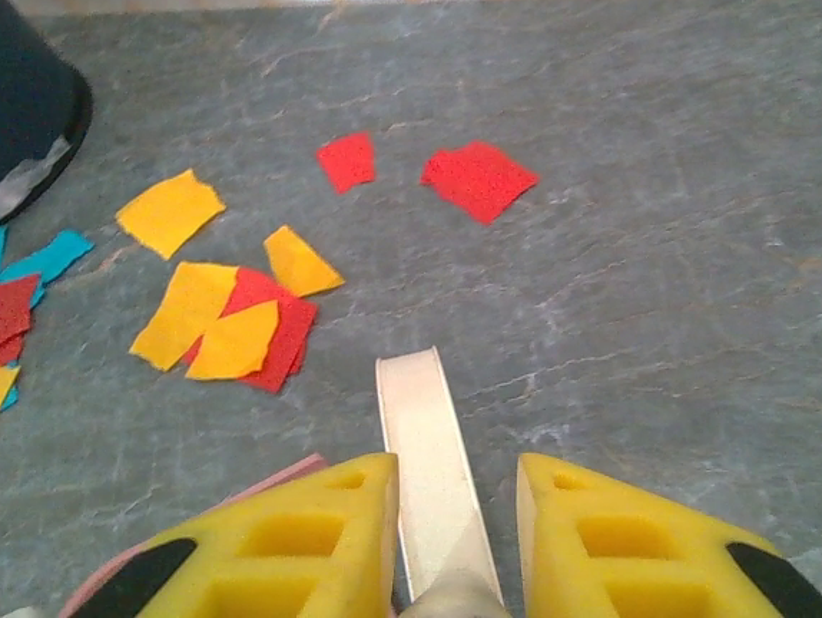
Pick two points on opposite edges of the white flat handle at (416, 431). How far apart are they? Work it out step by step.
True span: about 6.4 cm
Opposite edges: (399, 356), (449, 568)
Span in pixels = sqrt((449 - 399)^2 + (568 - 356)^2) = 218 px
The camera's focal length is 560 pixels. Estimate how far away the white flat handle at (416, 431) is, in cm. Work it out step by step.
Distance = focal length * true span / span in pixels = 560 * 6.4 / 218 = 16.4 cm
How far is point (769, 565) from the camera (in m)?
0.060
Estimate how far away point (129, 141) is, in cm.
44.0
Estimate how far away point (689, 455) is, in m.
0.277
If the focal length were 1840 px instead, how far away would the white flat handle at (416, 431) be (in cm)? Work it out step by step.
Distance = focal length * true span / span in pixels = 1840 * 6.4 / 218 = 54.0 cm
